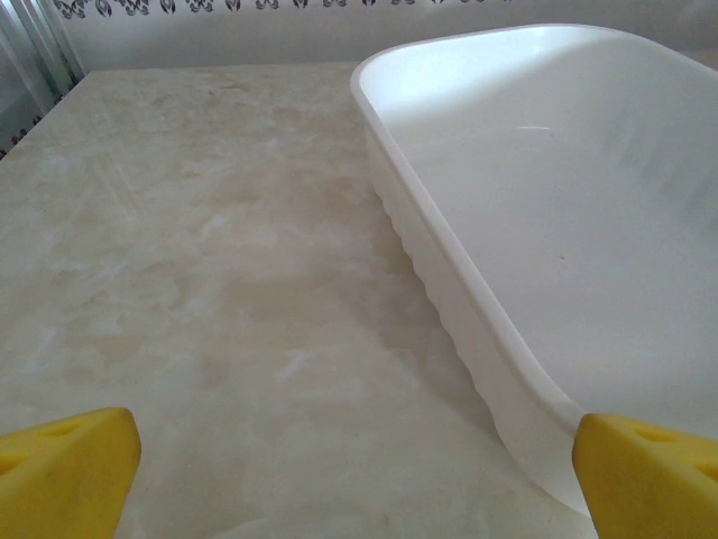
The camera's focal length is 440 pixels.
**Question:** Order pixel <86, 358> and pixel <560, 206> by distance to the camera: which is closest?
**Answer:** Pixel <86, 358>.

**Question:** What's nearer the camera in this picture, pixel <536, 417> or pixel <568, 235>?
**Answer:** Pixel <536, 417>.

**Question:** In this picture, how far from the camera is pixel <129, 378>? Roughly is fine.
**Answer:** 18 centimeters.

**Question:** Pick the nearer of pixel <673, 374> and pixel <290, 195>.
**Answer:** Pixel <673, 374>.

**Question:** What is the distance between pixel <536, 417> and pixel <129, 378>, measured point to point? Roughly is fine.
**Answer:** 16 centimeters.

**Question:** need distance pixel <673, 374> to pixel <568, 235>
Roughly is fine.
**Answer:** 8 centimeters.

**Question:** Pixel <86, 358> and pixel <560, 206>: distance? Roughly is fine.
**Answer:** 24 centimeters.

